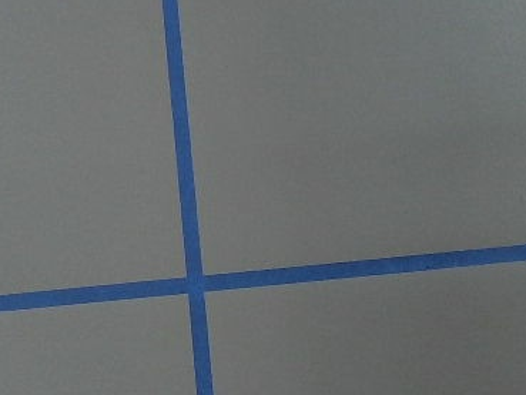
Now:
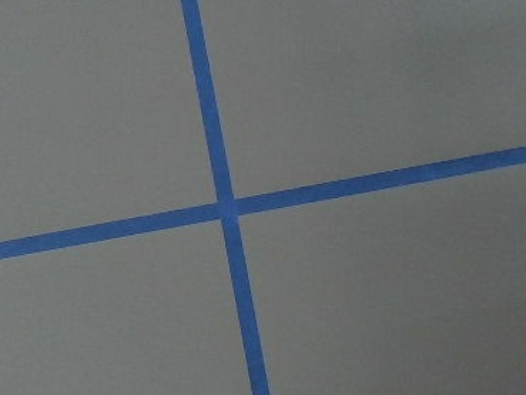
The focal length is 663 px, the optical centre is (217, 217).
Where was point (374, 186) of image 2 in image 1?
[336, 274]
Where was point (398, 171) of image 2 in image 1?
[361, 262]
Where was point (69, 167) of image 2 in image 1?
[48, 231]
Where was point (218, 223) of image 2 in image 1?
[185, 297]
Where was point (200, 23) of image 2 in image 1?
[185, 105]
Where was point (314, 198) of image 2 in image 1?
[279, 281]
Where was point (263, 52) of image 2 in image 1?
[242, 137]
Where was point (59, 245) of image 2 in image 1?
[31, 305]
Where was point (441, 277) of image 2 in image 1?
[393, 368]
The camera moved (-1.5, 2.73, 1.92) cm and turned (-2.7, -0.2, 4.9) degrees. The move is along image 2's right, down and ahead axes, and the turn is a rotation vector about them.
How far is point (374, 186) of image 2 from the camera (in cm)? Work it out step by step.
In image 1: (336, 274)
Lens distortion: small
Corrected for the turn = (336, 274) rotated by (2.7, 0.2, -4.9) degrees = (341, 232)
Shift in y = 232 - 186 = 46 px
Pixels from centre = 232 - 217 = 15 px
Depth = (focal length × move down - pixels from centre × move ahead) / shift = (663 × 2.73 - 15 × 1.92) / 46 = (1809.99 - 28.8) / 46 = 1781.19 / 46 = 38.7 cm
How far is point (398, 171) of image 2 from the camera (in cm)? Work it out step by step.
In image 1: (361, 262)
Lens distortion: small
Corrected for the turn = (361, 262) rotated by (2.7, 0.2, -4.9) degrees = (365, 218)
Shift in y = 218 - 171 = 47 px
Pixels from centre = 218 - 217 = 1 px
Depth = (focal length × move down - pixels from centre × move ahead) / shift = (663 × 2.73 - 1 × 1.92) / 47 = (1809.99 - 1.92) / 47 = 1808.07 / 47 = 38.5 cm
